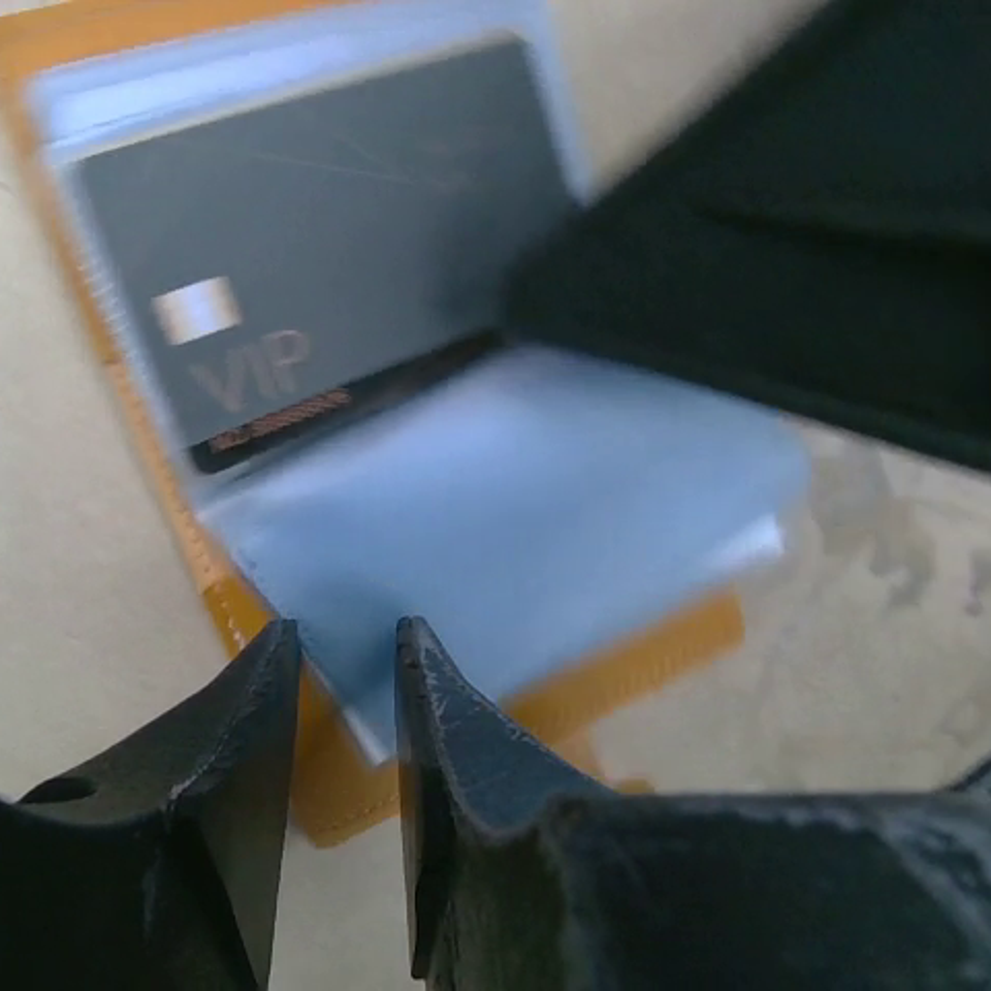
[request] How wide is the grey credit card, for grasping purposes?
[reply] 2.0 inches
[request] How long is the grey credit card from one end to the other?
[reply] 3.3 inches
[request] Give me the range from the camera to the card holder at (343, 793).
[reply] 6.3 inches
